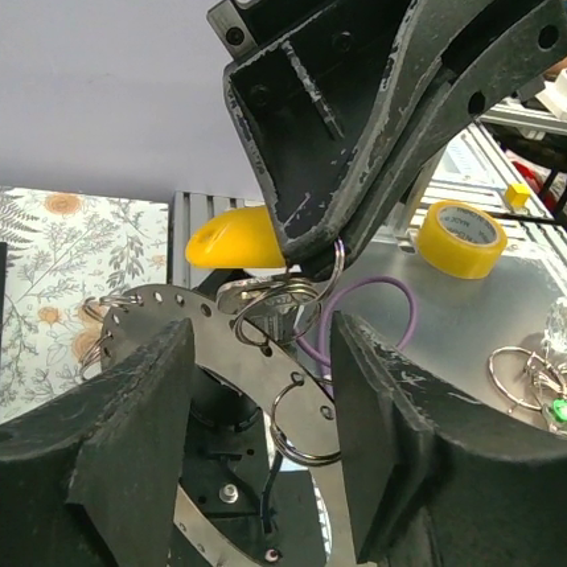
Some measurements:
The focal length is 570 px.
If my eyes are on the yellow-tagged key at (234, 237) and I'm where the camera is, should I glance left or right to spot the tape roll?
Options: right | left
right

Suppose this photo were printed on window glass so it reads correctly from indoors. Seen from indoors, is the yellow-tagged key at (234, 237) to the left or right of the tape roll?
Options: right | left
left

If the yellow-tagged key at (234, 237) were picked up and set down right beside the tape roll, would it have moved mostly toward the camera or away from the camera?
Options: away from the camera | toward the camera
away from the camera

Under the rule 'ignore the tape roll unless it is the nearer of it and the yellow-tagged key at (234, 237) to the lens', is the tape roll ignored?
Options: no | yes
yes

